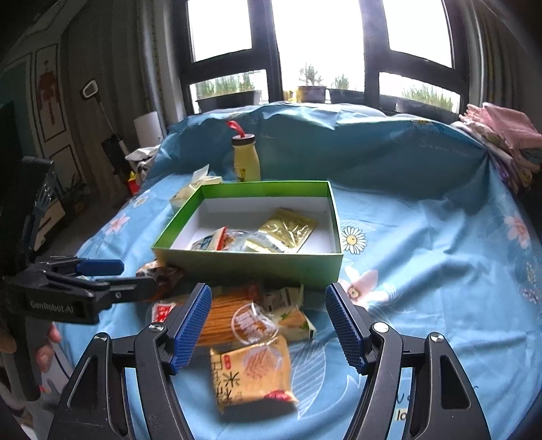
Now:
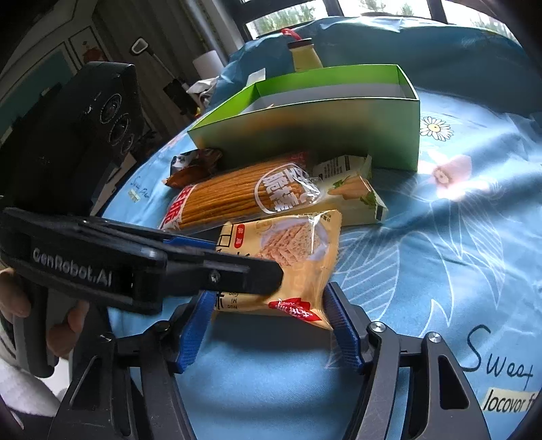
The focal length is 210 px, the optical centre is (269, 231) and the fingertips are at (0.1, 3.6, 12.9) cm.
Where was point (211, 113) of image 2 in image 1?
[167, 228]
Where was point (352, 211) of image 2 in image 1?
[294, 333]
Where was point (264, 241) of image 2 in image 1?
[245, 363]
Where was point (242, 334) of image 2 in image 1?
[241, 414]
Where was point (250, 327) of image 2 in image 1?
[246, 409]
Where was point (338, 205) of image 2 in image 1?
[284, 332]
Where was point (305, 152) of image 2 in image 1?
[256, 286]
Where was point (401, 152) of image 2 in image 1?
[325, 282]
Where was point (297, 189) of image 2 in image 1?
[261, 326]
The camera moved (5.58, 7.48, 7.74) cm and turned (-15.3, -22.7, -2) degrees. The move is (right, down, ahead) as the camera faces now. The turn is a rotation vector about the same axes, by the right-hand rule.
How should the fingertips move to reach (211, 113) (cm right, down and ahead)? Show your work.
In image 1: (167, 228)
Lens distortion: too large to triangulate
Estimated depth ~ 26.8 cm
Right of the camera ~ -8.6 cm
Down from the camera ~ -17.7 cm
Offset = (right, down, depth) - fingertips = (-8.6, -17.7, 26.8) - (0.1, 3.6, 12.9) = (-8.7, -21.3, 13.9) cm
Is that point where the fingertips would close? no
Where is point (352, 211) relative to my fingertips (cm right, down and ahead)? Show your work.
In image 1: (294, 333)
Lens distortion: too large to triangulate
Estimated depth ~ 13.5 cm
Right of the camera ~ 5.7 cm
Down from the camera ~ -1.4 cm
Offset = (right, down, depth) - fingertips = (5.7, -1.4, 13.5) - (0.1, 3.6, 12.9) = (5.6, -5.0, 0.6) cm
Is that point where the fingertips would close? no
